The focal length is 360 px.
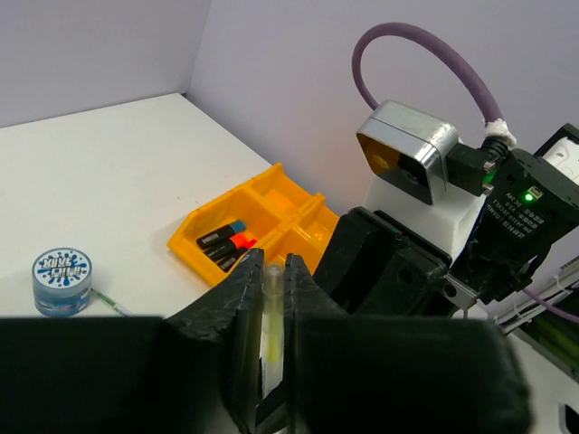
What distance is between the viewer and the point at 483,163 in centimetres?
14.7

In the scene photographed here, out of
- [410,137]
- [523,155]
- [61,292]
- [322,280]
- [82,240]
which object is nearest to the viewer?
[410,137]

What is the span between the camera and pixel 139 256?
57.1cm

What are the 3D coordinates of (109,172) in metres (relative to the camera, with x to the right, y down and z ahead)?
(-0.340, -0.090, 0.665)

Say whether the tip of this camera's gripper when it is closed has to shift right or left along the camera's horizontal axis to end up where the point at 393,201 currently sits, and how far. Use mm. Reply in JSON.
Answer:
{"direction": "right", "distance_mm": 62}

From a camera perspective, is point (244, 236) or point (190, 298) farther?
point (244, 236)

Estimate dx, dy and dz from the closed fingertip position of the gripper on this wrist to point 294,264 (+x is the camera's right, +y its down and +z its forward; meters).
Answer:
(0.008, -0.001, -0.025)

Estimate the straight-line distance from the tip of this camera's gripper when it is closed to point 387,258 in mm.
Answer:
67

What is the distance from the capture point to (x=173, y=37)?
0.82 metres

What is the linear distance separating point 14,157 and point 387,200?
0.67 meters

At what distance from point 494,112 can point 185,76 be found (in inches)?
36.61

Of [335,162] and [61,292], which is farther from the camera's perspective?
[335,162]

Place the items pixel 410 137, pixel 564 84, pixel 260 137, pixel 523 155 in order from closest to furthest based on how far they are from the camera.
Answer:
pixel 410 137, pixel 523 155, pixel 564 84, pixel 260 137

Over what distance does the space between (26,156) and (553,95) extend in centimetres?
91.4

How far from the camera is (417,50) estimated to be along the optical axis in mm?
680

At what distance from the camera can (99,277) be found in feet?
1.70

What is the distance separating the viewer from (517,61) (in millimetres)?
609

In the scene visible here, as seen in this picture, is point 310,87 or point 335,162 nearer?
point 310,87

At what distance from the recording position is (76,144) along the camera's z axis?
26.69 inches

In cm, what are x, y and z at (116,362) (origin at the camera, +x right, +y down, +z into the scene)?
(-1.6, 1.3, 3.2)

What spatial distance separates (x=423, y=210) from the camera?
0.18 meters

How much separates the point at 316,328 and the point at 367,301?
14.9 centimetres

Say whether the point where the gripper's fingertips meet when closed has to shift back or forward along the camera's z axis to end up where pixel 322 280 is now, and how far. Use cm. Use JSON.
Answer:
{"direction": "forward", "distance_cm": 4.3}

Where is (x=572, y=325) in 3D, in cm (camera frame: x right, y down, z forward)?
(207.5, 77.6, 257.9)

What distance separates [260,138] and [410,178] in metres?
0.81

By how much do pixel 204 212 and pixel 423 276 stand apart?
0.49 m

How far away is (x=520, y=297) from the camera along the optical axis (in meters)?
0.78
